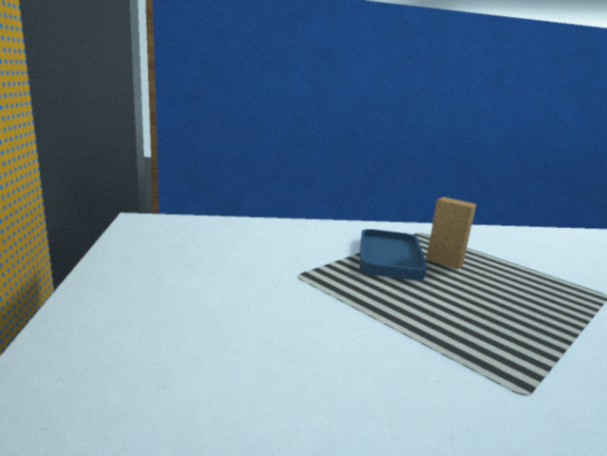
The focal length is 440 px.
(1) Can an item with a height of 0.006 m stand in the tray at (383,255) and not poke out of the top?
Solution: Yes
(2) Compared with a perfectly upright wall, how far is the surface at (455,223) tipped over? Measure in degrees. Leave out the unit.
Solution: 0
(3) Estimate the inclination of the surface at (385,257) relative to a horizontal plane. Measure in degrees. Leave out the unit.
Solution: 0
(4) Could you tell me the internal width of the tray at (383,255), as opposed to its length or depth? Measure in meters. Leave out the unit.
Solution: 0.065
